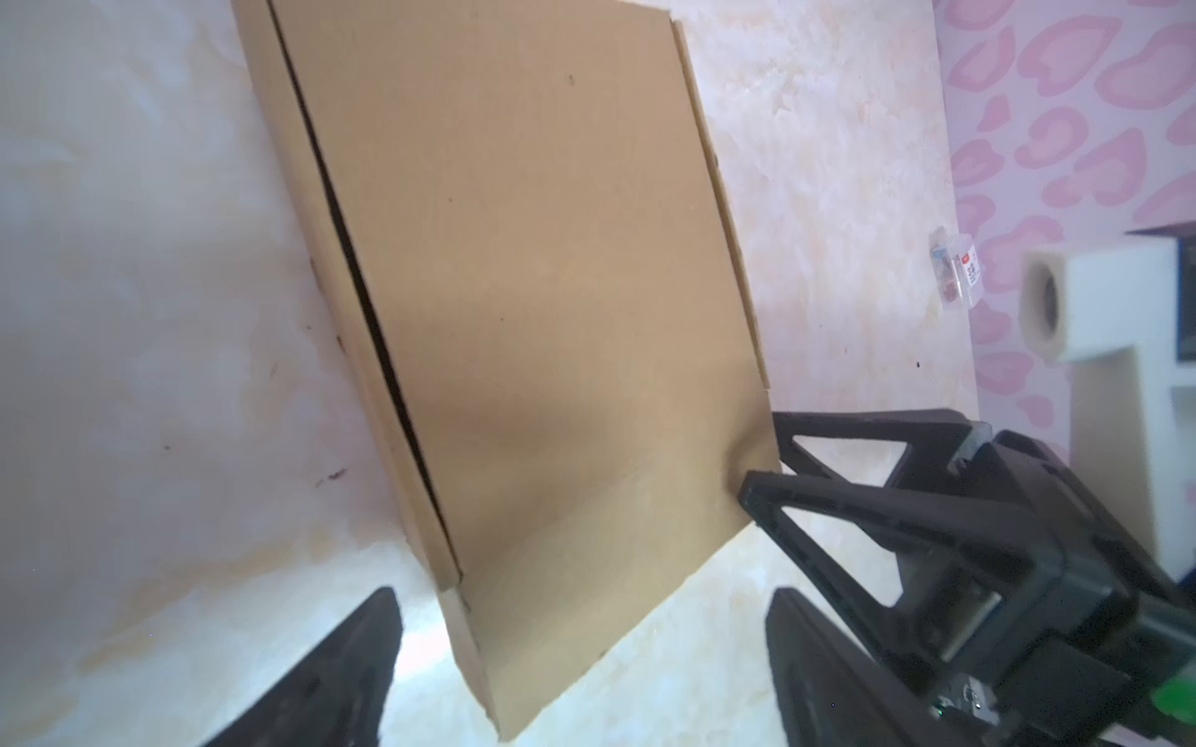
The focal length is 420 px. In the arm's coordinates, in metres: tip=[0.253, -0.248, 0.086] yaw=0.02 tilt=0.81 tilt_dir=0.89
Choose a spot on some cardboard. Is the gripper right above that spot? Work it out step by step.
Cardboard: pixel (496, 154)
Spot straight below the gripper: (520, 577)
Offset right in the picture ~ -0.012 m
Offset up in the picture ~ 0.113 m
Picture right, in the arm's axes = (cos(yaw), sin(yaw)) = (cos(0.02), sin(0.02)) = (1.000, 0.020)
Picture up, in the arm's axes = (-sin(yaw), cos(yaw)) = (-0.020, 1.000)
Move = offset right * picture right + offset up * picture up = -0.012 * (1.000, 0.020) + 0.113 * (-0.020, 1.000) = (-0.014, 0.113) m
Goal = tip + move = (0.253, -0.248) + (-0.014, 0.113) = (0.239, -0.135) m
Distance to move = sqrt((-0.014)**2 + 0.113**2) = 0.114 m
Lined up (within 0.02 m)? 0.114 >= 0.02, so no
